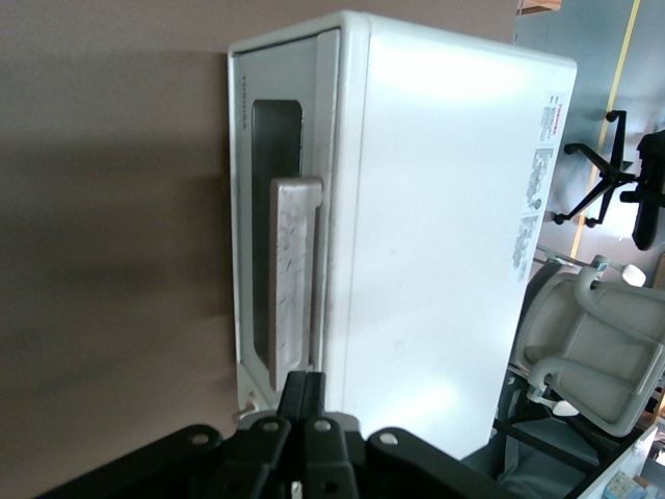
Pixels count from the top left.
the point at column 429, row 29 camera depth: 8 inches
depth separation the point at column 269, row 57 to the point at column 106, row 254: 3 inches
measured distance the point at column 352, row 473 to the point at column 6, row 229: 14 inches
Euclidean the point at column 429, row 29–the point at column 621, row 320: 53 inches
